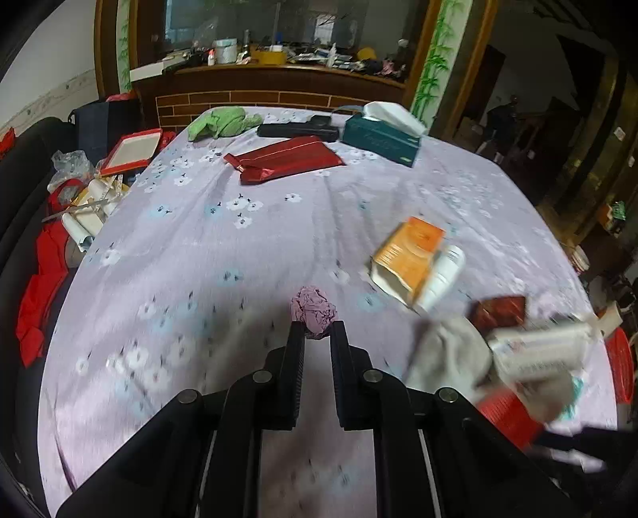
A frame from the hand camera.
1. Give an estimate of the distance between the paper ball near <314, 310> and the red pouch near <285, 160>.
Around 26.1cm.
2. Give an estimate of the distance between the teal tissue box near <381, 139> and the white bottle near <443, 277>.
Around 29.6cm.
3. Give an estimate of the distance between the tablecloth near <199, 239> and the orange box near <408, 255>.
Around 21.8cm.
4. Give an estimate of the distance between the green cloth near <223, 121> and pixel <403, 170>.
Around 33.8cm.
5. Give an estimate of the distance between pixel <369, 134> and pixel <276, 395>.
Around 44.6cm.
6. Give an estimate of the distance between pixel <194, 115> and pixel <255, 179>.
Around 86.2cm.
